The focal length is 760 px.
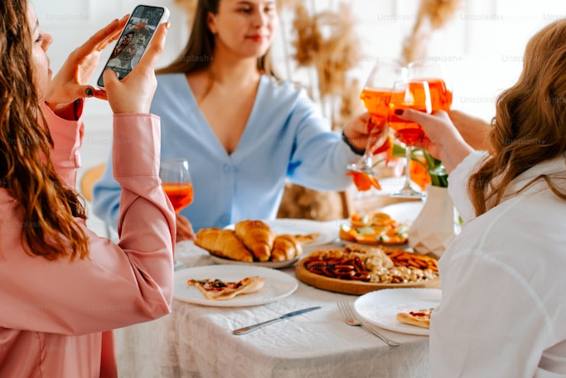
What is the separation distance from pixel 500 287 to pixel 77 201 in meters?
0.69

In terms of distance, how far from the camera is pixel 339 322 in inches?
57.1

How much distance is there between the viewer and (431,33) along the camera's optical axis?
440cm

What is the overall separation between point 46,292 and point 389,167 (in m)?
2.48

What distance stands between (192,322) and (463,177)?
0.63 meters

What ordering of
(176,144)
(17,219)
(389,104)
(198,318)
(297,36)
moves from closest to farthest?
(17,219) < (198,318) < (389,104) < (176,144) < (297,36)

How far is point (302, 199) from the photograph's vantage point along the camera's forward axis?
3.95 metres

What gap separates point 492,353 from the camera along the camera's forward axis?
3.81 feet

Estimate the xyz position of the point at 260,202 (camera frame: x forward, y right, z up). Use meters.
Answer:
(2.69, -0.08, -0.05)

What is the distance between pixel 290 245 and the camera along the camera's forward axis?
182 cm

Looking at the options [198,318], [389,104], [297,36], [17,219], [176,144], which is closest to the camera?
[17,219]

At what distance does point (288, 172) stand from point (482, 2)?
94.6 inches

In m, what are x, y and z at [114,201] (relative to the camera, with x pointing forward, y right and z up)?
(2.32, -0.52, -0.04)

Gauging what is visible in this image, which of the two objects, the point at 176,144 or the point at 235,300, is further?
the point at 176,144

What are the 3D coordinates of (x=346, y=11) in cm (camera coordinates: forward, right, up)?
(402, 34, 95)

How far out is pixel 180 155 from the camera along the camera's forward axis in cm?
261

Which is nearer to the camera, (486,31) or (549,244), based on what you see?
(549,244)

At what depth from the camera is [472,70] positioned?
4.62m

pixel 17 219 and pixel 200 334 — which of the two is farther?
pixel 200 334

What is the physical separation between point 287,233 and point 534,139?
3.16 feet

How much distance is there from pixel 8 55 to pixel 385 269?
935mm

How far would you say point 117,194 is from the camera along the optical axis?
2.33 m

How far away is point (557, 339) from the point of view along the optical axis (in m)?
1.15
